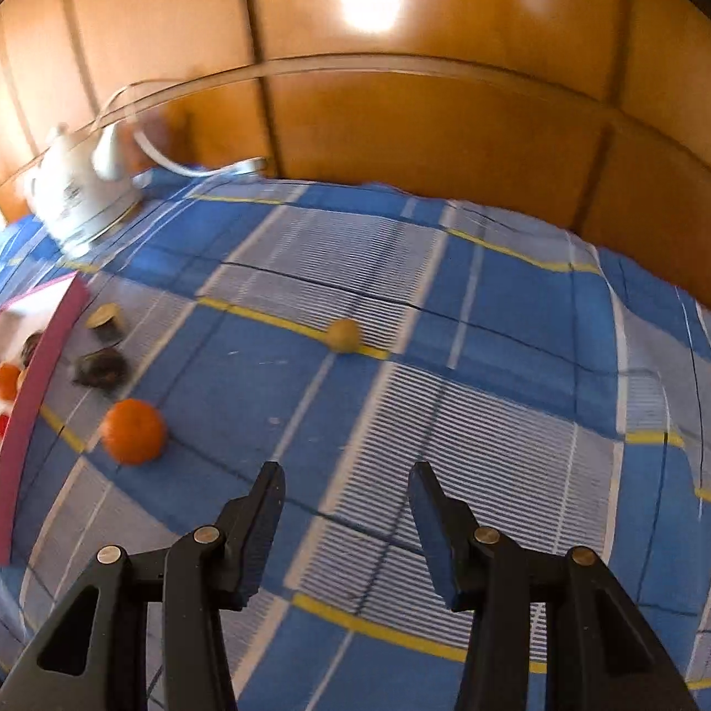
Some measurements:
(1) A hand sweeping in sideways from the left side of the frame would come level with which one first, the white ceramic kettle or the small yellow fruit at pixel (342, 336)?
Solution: the white ceramic kettle
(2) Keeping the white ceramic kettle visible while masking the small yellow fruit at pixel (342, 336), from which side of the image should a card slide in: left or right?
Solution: right
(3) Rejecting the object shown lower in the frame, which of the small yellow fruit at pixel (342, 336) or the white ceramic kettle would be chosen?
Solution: the white ceramic kettle
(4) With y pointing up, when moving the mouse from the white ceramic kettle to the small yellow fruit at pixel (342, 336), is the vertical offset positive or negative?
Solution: negative
